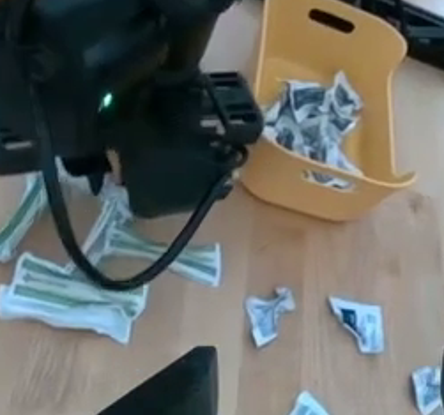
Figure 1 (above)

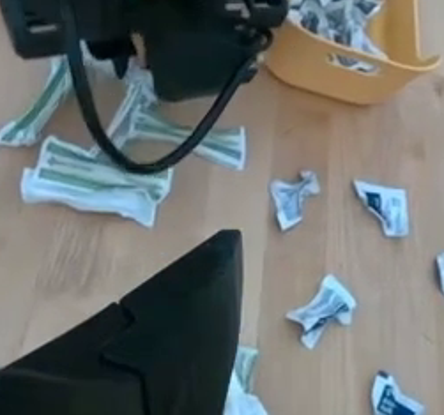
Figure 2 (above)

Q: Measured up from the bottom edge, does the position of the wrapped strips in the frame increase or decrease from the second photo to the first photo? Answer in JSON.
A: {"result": "decrease"}
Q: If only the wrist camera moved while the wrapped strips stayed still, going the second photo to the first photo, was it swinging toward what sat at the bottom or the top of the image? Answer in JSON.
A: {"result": "the top"}
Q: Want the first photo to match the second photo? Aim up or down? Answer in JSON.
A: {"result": "down"}
